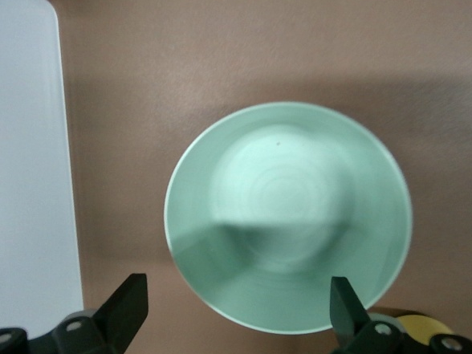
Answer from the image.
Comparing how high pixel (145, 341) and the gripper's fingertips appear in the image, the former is lower.
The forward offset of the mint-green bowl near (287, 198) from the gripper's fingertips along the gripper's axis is 1.3 inches.
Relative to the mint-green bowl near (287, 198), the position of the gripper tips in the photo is lower.
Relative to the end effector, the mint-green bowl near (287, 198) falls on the right.
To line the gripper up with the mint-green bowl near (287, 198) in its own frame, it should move 1.1 inches right and 1.8 inches up.
